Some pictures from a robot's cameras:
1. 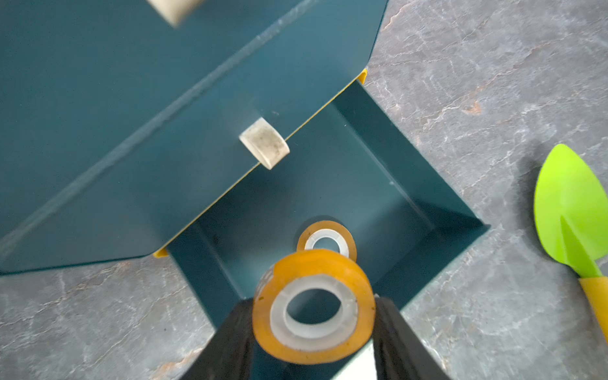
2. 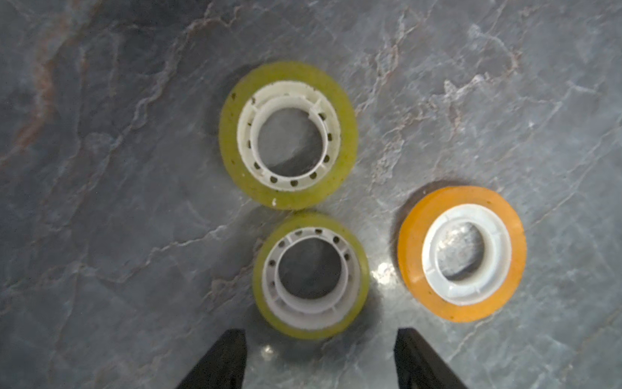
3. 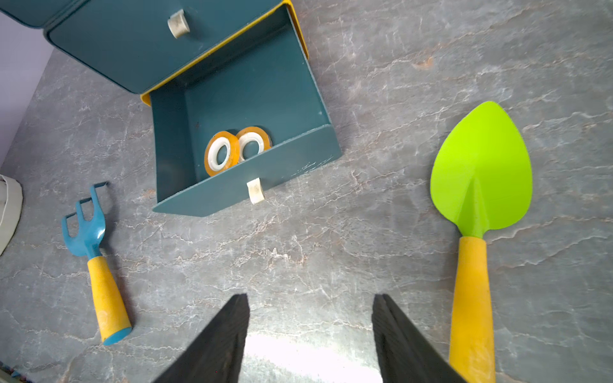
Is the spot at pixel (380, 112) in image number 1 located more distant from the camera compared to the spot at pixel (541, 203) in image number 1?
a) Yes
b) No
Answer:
b
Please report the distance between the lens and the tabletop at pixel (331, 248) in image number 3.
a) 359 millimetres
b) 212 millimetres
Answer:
b
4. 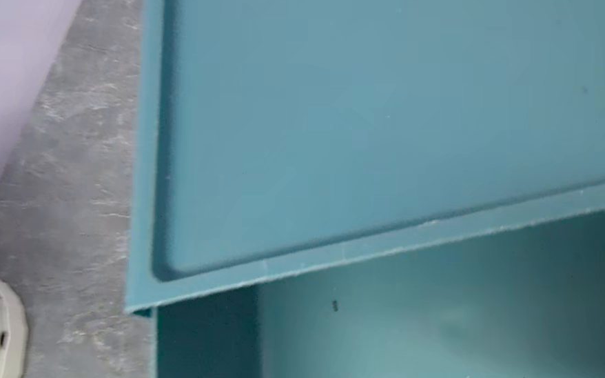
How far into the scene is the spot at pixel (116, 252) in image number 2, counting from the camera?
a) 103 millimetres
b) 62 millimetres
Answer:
a
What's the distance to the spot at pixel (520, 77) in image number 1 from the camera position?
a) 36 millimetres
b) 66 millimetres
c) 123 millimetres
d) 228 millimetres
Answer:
d
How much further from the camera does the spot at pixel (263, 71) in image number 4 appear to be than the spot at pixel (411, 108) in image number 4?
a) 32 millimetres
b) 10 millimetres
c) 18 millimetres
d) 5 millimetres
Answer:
a
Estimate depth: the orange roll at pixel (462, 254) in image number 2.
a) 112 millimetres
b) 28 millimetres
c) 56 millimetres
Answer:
a
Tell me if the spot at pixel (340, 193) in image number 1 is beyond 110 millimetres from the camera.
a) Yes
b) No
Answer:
a
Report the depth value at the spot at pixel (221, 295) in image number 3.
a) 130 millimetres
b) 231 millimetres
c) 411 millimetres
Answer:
b
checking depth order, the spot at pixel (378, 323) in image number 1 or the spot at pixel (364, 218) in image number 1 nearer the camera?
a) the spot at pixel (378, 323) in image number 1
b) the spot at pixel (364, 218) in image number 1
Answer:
a
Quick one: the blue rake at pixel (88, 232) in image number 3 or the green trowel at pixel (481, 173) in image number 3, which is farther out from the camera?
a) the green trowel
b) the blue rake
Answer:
b
